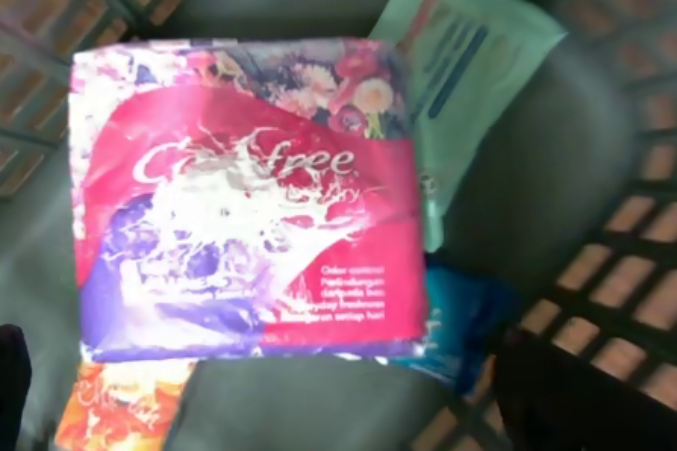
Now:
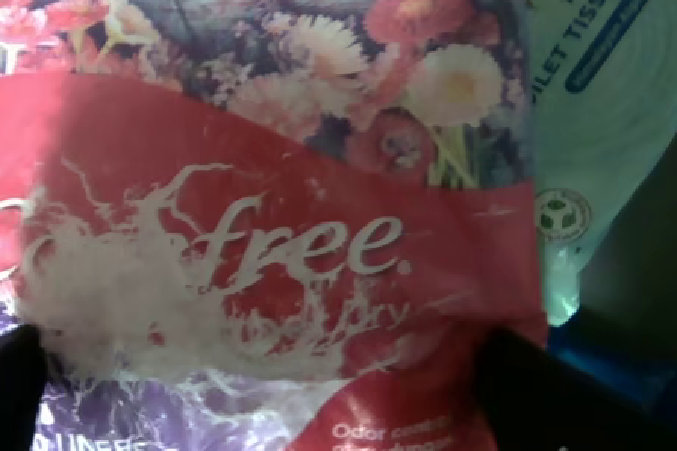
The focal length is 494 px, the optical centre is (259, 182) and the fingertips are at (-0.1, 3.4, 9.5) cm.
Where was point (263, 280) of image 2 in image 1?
[293, 173]
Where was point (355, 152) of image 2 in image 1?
[331, 123]
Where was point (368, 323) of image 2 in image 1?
[341, 196]
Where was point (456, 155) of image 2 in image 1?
[376, 124]
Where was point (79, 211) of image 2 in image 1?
[208, 146]
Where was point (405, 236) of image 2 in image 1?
[355, 159]
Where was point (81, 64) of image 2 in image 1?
[205, 82]
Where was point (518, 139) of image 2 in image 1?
[401, 120]
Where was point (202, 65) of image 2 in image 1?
[263, 84]
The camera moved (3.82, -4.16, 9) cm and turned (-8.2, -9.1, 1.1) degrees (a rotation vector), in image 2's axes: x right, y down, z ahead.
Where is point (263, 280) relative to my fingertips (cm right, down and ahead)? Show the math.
In image 1: (293, 173)
Lens distortion: small
Without the rotation = (293, 173) rotated by (8.2, 9.1, -1.1) degrees = (374, 99)
Parallax in y = 99 - 280 = -181 px
Pixels from centre = 99 - 182 = -83 px
Depth = (focal length * move down - pixels from centre * move ahead) / parallax = (494 * (-4.16) - (-83) * 9) / (-181) = (-2055.04 - (-747)) / (-181) = -1308.04 / (-181) = 7.2 cm
Right of the camera = (x - centre x) * depth / focal length = (263 - 259) * 7.2 / 494 = 0.1 cm
Down from the camera = (y - centre y) * depth / focal length = (280 - 182) * 7.2 / 494 = 1.4 cm
Offset = (right, down, depth) - fingertips = (0.1, 1.4, 7.2) - (-0.1, 3.4, 9.5) = (0.2, -2.0, -2.3) cm
Would closing now pinch that exact spot? no
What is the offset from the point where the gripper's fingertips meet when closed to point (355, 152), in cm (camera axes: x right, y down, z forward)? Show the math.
In image 1: (331, 123)
Lens distortion: small
Without the rotation = (331, 123) rotated by (8.2, 9.1, -1.1) degrees = (415, 43)
Parallax in y = 43 - 152 = -109 px
Pixels from centre = 43 - 182 = -139 px
Depth = (focal length * move down - pixels from centre * move ahead) / parallax = (494 * (-4.16) - (-139) * 9) / (-109) = (-2055.04 - (-1251)) / (-109) = -804.04 / (-109) = 7.4 cm
Right of the camera = (x - centre x) * depth / focal length = (355 - 259) * 7.4 / 494 = 1.4 cm
Down from the camera = (y - centre y) * depth / focal length = (152 - 182) * 7.4 / 494 = -0.4 cm
Offset = (right, down, depth) - fingertips = (1.4, -0.4, 7.4) - (-0.1, 3.4, 9.5) = (1.5, -3.8, -2.1) cm
Would closing now pinch that exact spot? no
